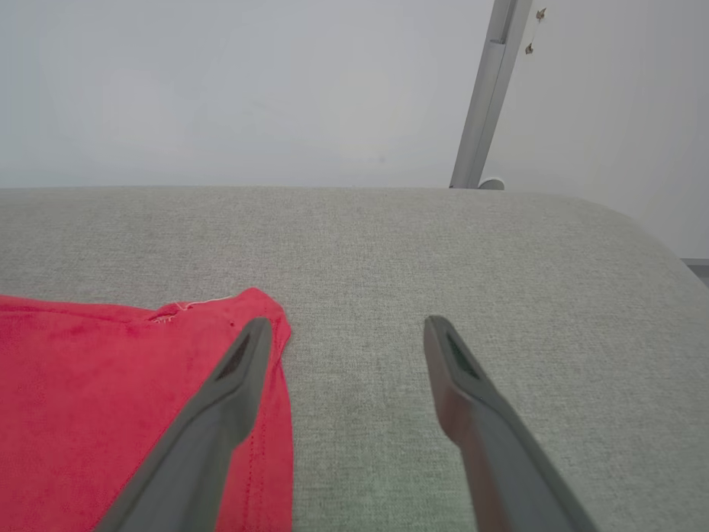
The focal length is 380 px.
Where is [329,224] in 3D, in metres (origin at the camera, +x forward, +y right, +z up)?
(0.305, -0.020, 0.034)

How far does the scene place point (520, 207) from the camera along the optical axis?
350 mm

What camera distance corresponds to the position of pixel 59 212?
1.002ft

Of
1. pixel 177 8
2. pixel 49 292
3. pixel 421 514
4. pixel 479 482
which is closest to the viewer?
pixel 479 482

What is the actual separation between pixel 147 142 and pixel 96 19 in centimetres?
14.4

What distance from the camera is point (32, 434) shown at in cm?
16.1

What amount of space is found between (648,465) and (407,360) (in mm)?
122

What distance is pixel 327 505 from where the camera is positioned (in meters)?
0.16

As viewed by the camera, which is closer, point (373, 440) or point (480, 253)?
point (373, 440)

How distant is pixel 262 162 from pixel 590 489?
491mm

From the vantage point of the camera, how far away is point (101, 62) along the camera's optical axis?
0.42m

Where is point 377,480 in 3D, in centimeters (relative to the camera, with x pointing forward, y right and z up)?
(16.5, 1.0, -9.4)

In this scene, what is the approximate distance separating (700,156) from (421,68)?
50.8 cm

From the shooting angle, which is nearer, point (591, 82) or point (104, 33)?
point (104, 33)

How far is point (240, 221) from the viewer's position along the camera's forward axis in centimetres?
30.2

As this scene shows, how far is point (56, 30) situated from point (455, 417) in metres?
0.55

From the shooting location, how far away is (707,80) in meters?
0.53

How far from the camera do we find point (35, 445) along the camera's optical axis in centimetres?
15.8

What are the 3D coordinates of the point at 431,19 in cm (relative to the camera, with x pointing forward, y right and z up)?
(43.1, 9.0, 28.7)

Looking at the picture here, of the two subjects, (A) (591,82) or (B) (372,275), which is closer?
(B) (372,275)

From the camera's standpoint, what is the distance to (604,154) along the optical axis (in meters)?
0.60

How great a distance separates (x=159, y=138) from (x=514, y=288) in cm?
46.7

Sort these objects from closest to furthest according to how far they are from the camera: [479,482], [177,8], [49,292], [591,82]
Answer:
[479,482] < [49,292] < [177,8] < [591,82]
